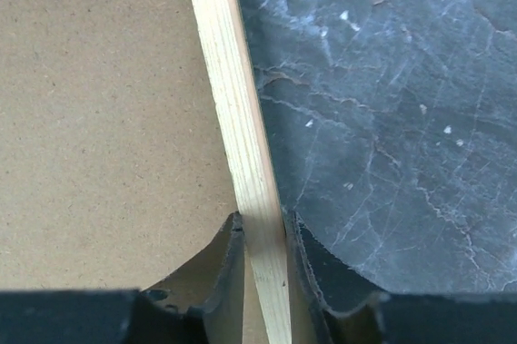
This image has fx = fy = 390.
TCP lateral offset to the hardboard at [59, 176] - Left: 8.0 cm.
